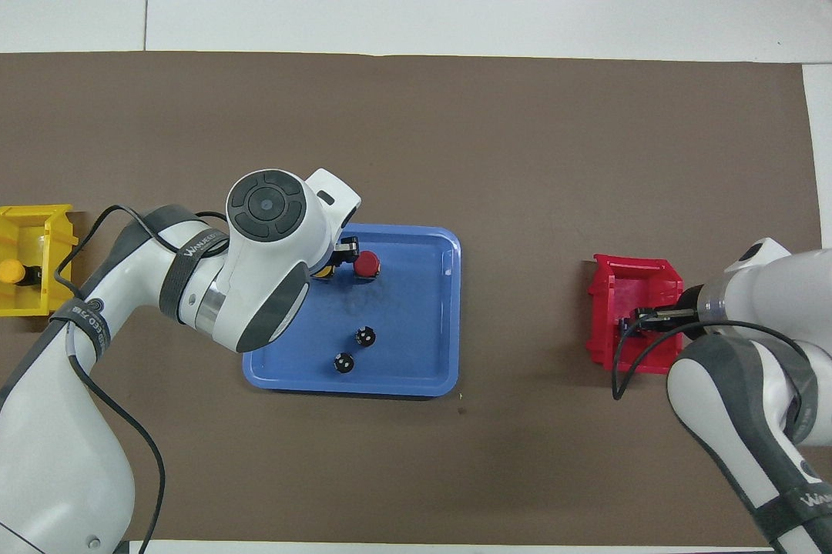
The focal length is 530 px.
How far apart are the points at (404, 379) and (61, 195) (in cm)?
64.1
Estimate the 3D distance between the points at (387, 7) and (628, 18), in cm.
41.5
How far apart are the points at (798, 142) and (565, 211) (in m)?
0.410
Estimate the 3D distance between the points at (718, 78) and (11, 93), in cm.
119.5
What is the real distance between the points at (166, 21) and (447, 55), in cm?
48.7
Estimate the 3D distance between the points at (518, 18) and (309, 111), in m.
0.398
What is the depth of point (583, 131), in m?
0.886
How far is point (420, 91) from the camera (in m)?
0.893
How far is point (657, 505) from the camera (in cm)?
81.3
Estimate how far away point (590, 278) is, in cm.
85.1
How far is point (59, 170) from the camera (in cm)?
88.0
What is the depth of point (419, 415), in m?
0.836
